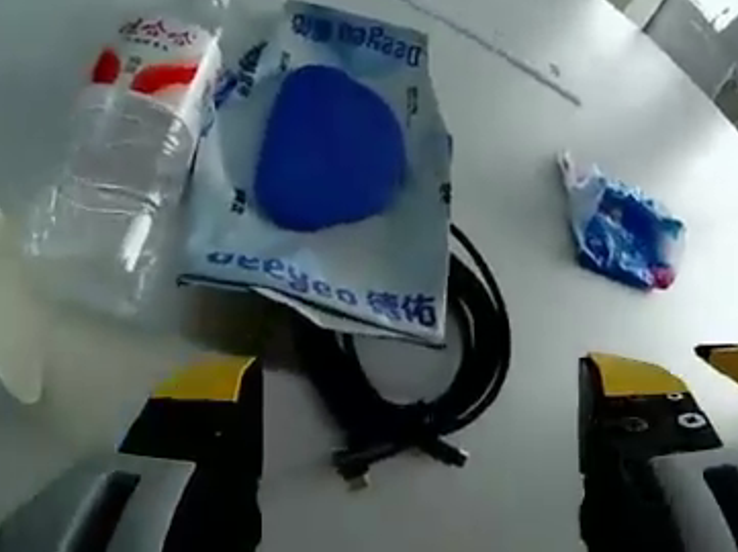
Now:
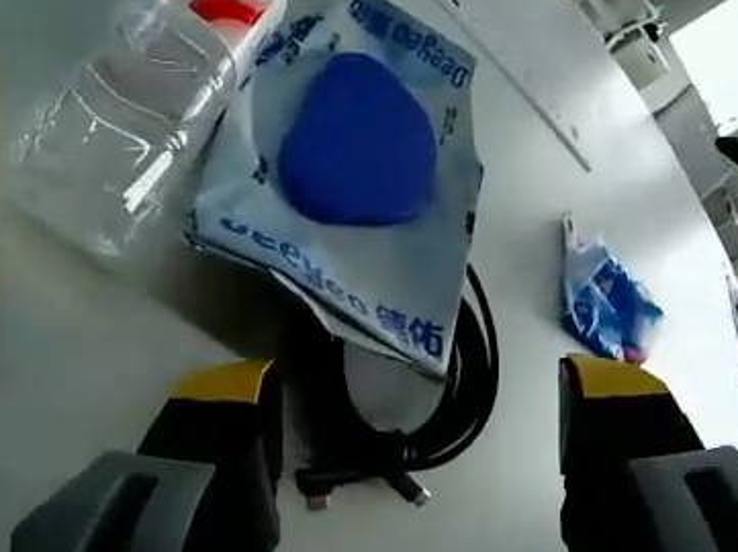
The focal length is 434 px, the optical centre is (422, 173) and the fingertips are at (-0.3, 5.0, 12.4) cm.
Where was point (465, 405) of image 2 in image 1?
[483, 360]
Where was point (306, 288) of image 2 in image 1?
[292, 295]
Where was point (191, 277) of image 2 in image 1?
[205, 308]
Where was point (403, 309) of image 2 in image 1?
[394, 290]
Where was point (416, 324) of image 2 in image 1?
[408, 300]
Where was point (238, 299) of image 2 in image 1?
[249, 317]
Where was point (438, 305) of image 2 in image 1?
[427, 278]
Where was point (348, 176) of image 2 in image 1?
[320, 183]
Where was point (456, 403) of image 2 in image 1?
[477, 358]
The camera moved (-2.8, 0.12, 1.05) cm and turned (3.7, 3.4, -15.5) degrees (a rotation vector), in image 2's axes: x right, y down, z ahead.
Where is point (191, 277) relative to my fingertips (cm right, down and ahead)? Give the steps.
Same point in image 1: (205, 308)
Lens distortion: too large to triangulate
Depth ≈ 13.2 cm
Right of the camera ≈ -8.0 cm
Down from the camera ≈ 3.6 cm
From the fingertips = (right, down, depth) − fingertips = (-8.0, 3.6, 13.2) − (-0.3, 5.0, 12.4) = (-7.7, -1.4, 0.8) cm
Between the fingers? no
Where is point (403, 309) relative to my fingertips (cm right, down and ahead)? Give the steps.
Same point in image 1: (394, 290)
Lens distortion: small
Without the rotation = (394, 290) rotated by (-3.7, -3.4, 15.5) degrees = (333, 306)
Parallax in x = 333 − 403 = -70 px
Pixels from centre = 333 − 422 = -89 px
Depth = (focal length × move right − pixels from centre × move ahead) ÷ parallax = (434 × (-2.8) − (-89) × 1.05) ÷ (-70) = (-1215.2 − (-93.45)) ÷ (-70) = -1121.75 ÷ (-70) = 16.0 cm
Right of the camera ≈ -0.7 cm
Down from the camera ≈ 5.2 cm
From the fingertips = (right, down, depth) − fingertips = (-0.7, 5.2, 16.0) − (-0.3, 5.0, 12.4) = (-0.4, 0.2, 3.6) cm
Between the fingers? no
